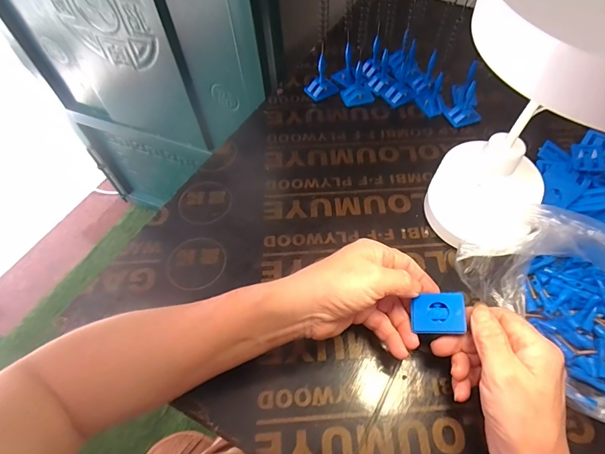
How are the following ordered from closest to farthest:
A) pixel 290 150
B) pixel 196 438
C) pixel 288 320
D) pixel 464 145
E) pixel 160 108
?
1. pixel 288 320
2. pixel 464 145
3. pixel 290 150
4. pixel 196 438
5. pixel 160 108

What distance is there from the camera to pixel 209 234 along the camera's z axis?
0.430 metres

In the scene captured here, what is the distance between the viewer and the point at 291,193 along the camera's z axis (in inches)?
18.08

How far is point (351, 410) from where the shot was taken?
0.321 m

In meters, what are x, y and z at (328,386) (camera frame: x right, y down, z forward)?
(0.025, 0.144, 0.332)

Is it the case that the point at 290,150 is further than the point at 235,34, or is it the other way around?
the point at 235,34

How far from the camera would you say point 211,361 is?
293mm

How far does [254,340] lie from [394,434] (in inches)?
5.76

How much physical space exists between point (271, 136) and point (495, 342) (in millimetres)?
373

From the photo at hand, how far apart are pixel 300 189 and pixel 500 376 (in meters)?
0.297

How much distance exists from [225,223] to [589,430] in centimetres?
40.4

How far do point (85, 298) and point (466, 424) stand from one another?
0.385 meters

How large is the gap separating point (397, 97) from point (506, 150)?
0.191 metres

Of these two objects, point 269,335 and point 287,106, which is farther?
point 287,106

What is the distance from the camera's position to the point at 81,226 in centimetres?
156.0

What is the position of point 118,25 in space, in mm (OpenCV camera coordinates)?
(-377, -414, 789)

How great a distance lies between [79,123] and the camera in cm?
117.9

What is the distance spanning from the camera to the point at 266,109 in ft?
1.780

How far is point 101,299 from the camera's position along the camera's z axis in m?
0.389

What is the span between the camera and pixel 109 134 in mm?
1234

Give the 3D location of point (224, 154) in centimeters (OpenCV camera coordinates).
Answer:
(-10.1, -9.6, 49.5)

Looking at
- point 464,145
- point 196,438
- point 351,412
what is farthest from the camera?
point 196,438
